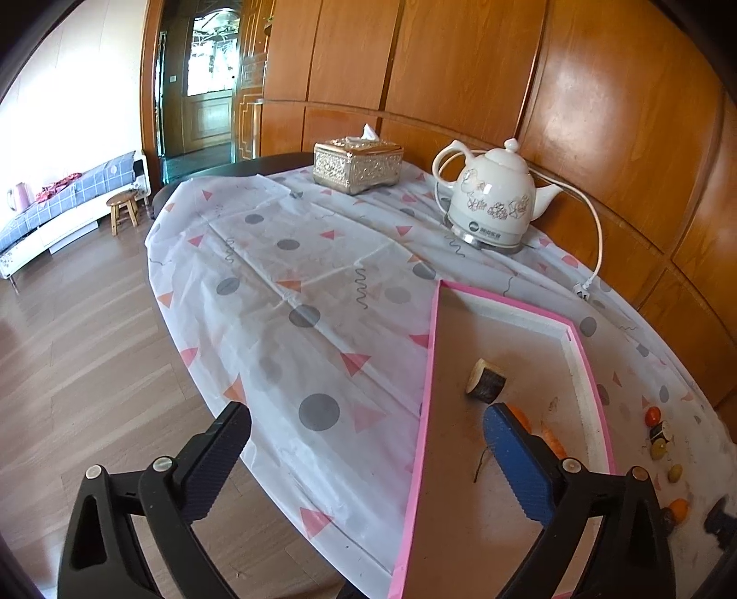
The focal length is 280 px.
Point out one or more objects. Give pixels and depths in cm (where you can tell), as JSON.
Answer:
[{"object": "pink-rimmed tray", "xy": [430, 393], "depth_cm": 19.5}, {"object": "white kettle", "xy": [493, 203], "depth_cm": 39.3}, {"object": "loose cord", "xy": [599, 231]}, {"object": "patterned cloth", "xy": [300, 286], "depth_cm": 30.6}, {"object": "gold tissue box", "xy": [357, 164], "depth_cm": 48.9}]

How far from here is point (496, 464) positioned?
0.186 meters

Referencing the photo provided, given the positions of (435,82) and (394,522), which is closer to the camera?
(394,522)

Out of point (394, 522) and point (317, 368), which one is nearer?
point (394, 522)

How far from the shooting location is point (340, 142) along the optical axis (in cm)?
49.2

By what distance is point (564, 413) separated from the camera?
0.226m

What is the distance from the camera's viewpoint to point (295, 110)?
0.847 metres

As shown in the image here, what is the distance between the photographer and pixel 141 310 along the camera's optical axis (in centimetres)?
90.3

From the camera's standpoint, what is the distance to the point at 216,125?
2.880 metres

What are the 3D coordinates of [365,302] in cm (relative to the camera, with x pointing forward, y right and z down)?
(30.2, -0.1, -1.9)

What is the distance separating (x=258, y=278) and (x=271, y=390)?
0.142m

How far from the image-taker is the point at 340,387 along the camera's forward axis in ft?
0.732

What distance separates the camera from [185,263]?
0.315m

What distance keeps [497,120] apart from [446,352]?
527 mm

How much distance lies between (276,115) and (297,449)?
1.288 metres

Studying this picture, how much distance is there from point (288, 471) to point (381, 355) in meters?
0.127

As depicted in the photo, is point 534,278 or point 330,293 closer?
point 330,293

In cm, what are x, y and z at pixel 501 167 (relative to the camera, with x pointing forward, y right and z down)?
(37.3, 22.0, -24.9)
